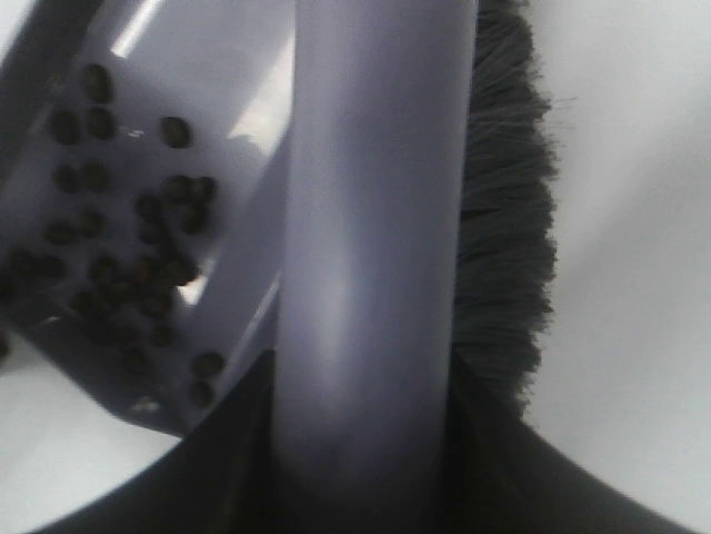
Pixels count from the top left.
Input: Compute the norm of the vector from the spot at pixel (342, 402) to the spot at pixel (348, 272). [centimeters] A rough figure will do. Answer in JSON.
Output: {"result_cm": 2}
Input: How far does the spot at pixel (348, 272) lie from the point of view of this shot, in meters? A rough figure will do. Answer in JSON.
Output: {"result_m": 0.09}
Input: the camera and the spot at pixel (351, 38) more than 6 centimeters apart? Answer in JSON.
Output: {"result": true}
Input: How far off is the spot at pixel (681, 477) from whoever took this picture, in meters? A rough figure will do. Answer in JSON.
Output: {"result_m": 0.16}
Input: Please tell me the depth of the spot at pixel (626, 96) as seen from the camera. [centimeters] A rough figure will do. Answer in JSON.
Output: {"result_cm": 15}
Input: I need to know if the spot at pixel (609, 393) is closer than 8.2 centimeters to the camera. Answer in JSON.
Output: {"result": false}
